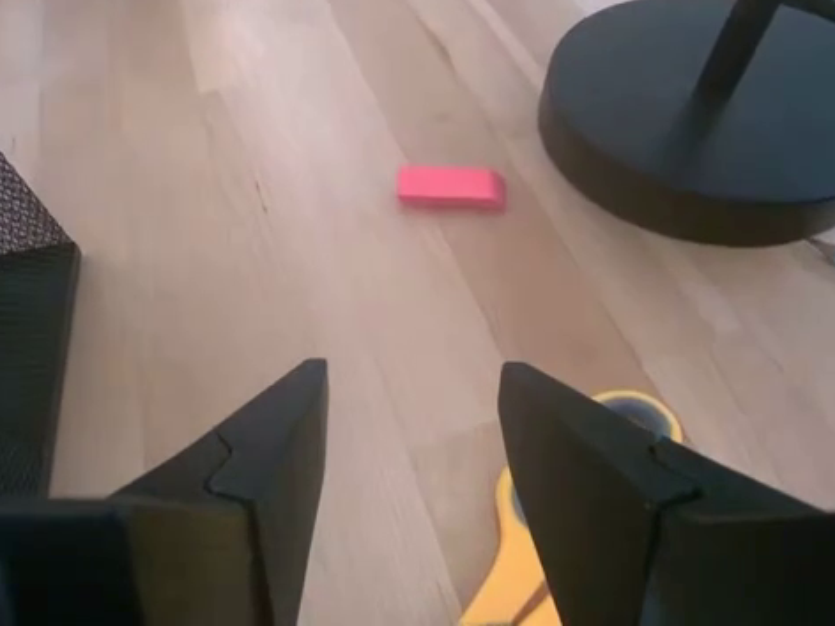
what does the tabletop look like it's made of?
it looks like it's made of light wood.

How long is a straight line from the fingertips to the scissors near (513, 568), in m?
about 0.093m

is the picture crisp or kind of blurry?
a bit soft and blurry

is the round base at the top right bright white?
no, the round base is black.

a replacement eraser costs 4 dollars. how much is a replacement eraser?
4 dollars

